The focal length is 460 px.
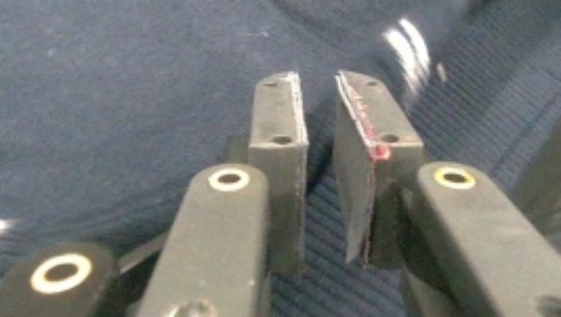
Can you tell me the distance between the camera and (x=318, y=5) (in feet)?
0.613

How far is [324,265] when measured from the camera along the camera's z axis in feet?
0.429

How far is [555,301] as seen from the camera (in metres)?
0.052

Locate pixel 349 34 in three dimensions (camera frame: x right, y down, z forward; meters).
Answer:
(0.028, -0.050, 0.182)

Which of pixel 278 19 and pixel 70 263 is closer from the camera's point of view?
pixel 70 263

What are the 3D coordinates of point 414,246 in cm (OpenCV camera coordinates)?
(2.4, 1.5, 8.0)

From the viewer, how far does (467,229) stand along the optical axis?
0.064m

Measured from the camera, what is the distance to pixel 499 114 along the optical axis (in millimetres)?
182

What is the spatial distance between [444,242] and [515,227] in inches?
0.40

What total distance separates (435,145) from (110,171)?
115mm

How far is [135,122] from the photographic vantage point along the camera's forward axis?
0.152m

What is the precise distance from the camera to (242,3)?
182 millimetres

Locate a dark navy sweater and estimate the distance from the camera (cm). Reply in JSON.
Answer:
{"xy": [108, 26], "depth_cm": 17.2}

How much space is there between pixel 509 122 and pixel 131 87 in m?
0.146

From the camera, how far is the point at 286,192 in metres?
0.087

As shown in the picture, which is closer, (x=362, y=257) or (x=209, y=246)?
(x=209, y=246)

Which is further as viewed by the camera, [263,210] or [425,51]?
[425,51]

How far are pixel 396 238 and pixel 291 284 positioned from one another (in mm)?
48
